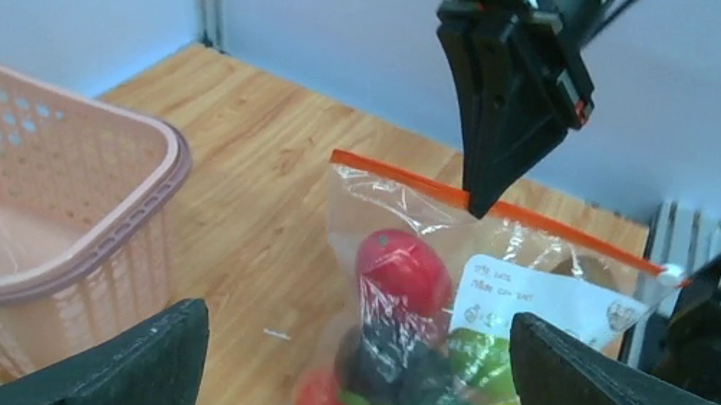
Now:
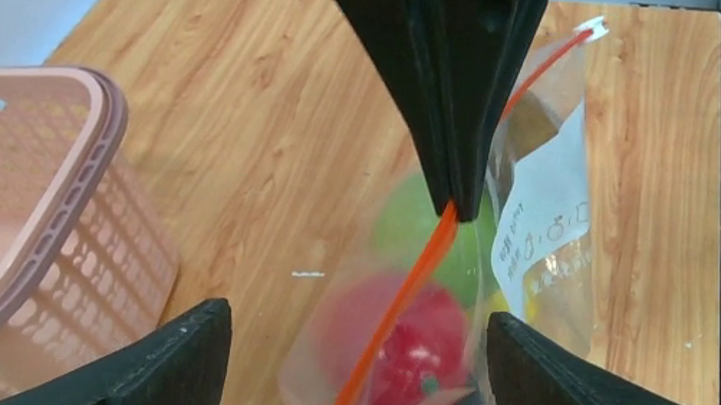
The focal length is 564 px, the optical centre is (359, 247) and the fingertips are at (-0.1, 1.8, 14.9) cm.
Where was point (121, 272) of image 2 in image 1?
[136, 285]
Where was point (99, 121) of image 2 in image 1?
[171, 167]
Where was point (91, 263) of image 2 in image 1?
[121, 270]
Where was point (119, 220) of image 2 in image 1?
[151, 244]
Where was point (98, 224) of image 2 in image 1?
[138, 242]
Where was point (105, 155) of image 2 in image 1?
[168, 193]
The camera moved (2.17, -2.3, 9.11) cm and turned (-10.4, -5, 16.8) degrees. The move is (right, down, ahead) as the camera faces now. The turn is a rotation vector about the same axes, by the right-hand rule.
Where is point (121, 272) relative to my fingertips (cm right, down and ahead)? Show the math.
In image 1: (136, 285)
Lens distortion: small
Corrected for the turn = (136, 285) rotated by (10.4, 5, -16.8) degrees = (197, 238)
Parallax in x = 197 − 121 = 76 px
Pixels from centre = 197 − 359 = -162 px
Depth = (focal length × move right − pixels from centre × move ahead) / parallax = (564 × 2.17 − (-162) × 9.11) / 76 = (1223.88 − (-1475.82)) / 76 = 2699.7 / 76 = 35.5 cm
Right of the camera = (x − centre x) × depth / focal length = (121 − 359) × 35.5 / 564 = -15.0 cm
Down from the camera = (y − centre y) × depth / focal length = (272 − 247) × 35.5 / 564 = 1.6 cm
Offset = (right, down, depth) − fingertips = (-15.0, 1.6, 35.5) − (-0.1, 1.8, 14.9) = (-14.9, -0.2, 20.6) cm
Between the fingers? no
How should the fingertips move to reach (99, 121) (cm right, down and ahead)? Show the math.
In image 1: (171, 167)
Lens distortion: small
Corrected for the turn = (171, 167) rotated by (10.4, 5, -16.8) degrees = (188, 116)
Parallax in x = 188 − 99 = 89 px
Pixels from centre = 188 − 359 = -171 px
Depth = (focal length × move right − pixels from centre × move ahead) / parallax = (564 × 2.17 − (-171) × 9.11) / 89 = (1223.88 − (-1557.81)) / 89 = 2781.69 / 89 = 31.3 cm
Right of the camera ≈ -14.5 cm
Down from the camera ≈ -7.1 cm
Offset = (right, down, depth) − fingertips = (-14.5, -7.1, 31.3) − (-0.1, 1.8, 14.9) = (-14.4, -8.9, 16.4) cm
Between the fingers? no
